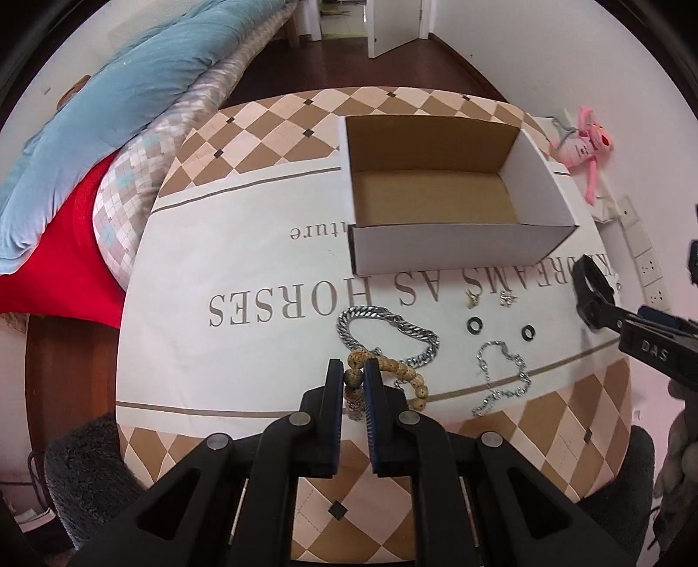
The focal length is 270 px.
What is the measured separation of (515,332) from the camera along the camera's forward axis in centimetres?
19.5

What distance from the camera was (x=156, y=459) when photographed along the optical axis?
0.541ft

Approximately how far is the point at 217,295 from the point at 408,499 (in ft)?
0.763

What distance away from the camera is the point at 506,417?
0.567 feet

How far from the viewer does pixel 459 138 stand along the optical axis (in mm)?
209

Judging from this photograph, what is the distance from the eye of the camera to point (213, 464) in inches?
1.95

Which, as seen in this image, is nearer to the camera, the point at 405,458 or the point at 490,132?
the point at 405,458

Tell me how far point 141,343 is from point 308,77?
1551mm

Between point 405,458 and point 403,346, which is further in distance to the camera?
point 403,346

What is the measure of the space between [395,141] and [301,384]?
0.224 meters

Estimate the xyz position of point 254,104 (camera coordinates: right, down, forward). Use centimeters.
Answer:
(-15.2, -30.0, 31.8)

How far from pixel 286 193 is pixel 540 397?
30.5cm

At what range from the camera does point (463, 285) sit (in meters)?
0.211

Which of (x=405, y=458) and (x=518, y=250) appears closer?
(x=405, y=458)

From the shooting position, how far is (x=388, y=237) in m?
0.162

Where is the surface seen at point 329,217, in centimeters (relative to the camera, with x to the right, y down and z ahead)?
(-2.0, -7.2, 23.7)

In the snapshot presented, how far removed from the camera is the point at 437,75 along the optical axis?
3.602ft
